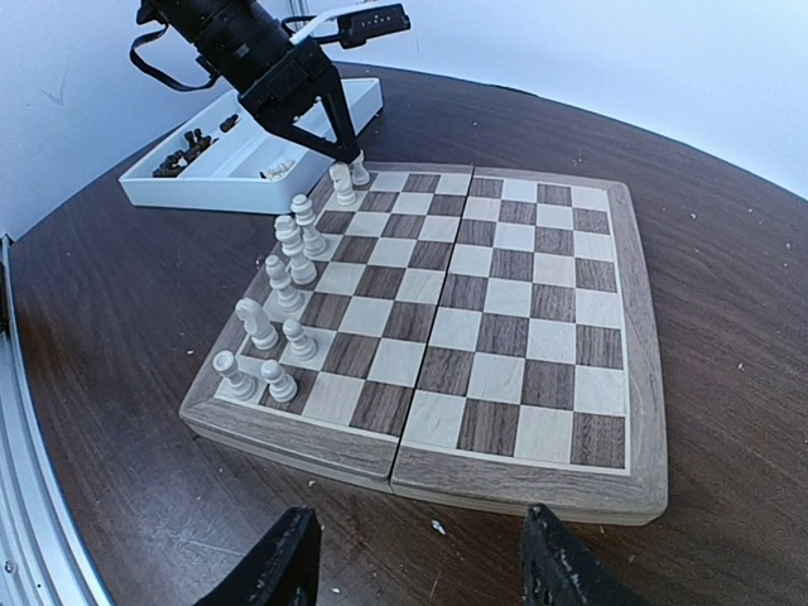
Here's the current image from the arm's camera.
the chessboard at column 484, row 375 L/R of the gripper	right
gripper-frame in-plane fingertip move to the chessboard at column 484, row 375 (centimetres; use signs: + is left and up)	-3.9, -4.6
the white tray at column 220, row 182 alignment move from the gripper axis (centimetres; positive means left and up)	19.7, 3.7
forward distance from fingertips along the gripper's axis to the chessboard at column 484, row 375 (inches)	5.4
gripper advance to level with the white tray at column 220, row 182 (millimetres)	349
